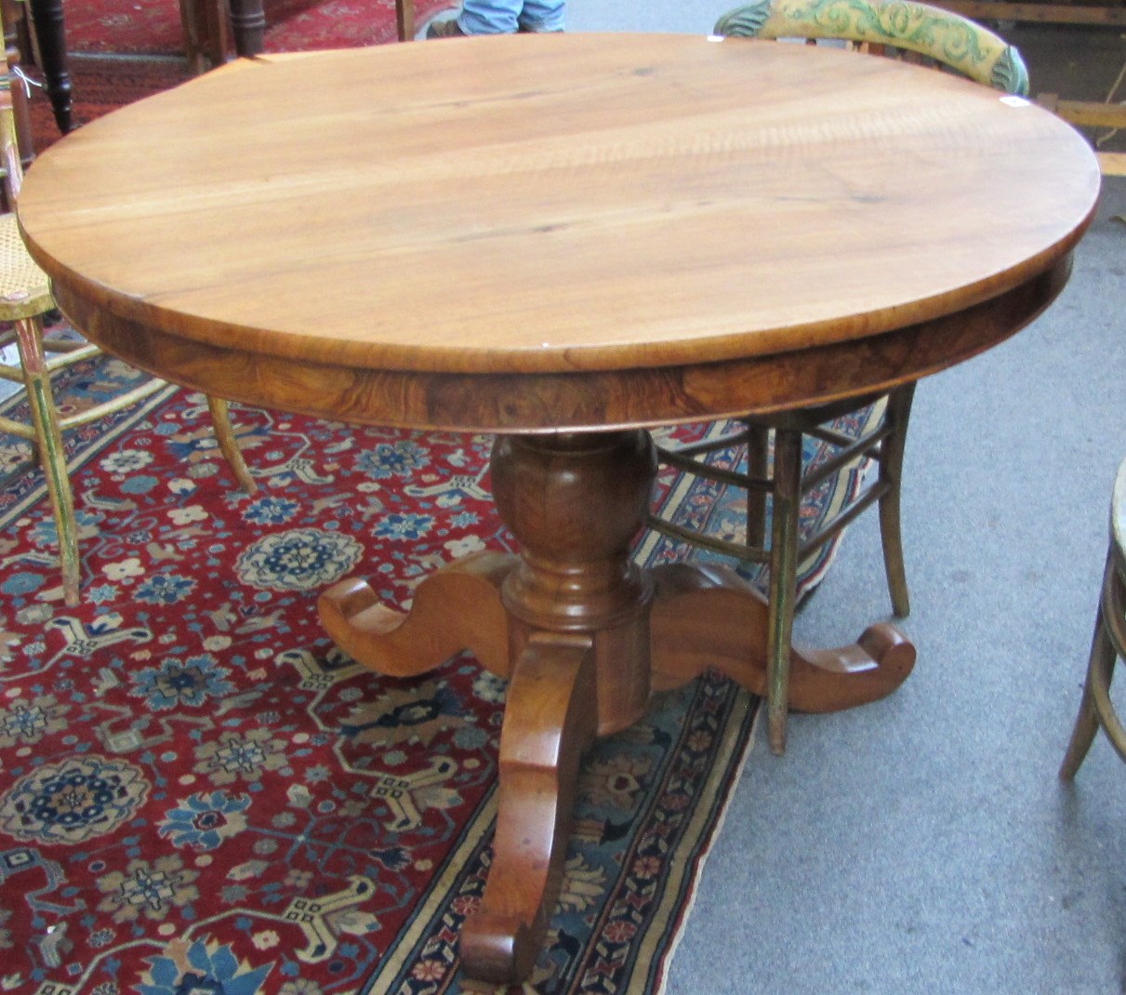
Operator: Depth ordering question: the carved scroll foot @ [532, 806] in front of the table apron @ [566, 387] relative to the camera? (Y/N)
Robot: N
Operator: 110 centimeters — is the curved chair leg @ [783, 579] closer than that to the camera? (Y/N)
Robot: N
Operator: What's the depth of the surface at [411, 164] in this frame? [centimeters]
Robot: 224.5 centimeters
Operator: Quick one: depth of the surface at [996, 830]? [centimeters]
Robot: 248.1 centimeters
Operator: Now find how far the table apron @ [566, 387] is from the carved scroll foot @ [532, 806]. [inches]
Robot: 26.7 inches
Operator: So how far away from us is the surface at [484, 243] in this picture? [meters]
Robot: 2.010 meters
